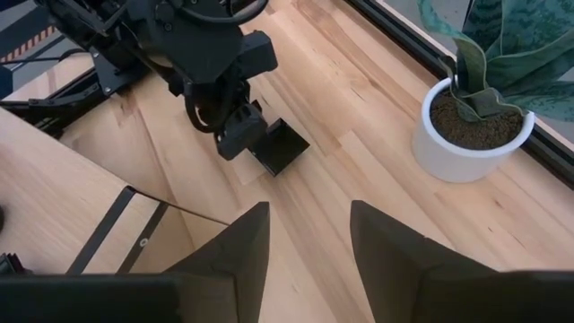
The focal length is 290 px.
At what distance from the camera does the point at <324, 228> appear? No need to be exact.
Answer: 34 centimetres.
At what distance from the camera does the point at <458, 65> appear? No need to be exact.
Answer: 22 centimetres.
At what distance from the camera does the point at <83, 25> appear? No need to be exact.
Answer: 42 centimetres.
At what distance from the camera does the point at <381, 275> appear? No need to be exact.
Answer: 8 centimetres.
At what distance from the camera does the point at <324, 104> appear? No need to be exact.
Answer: 41 centimetres.
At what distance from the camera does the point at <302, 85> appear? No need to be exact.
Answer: 43 centimetres.
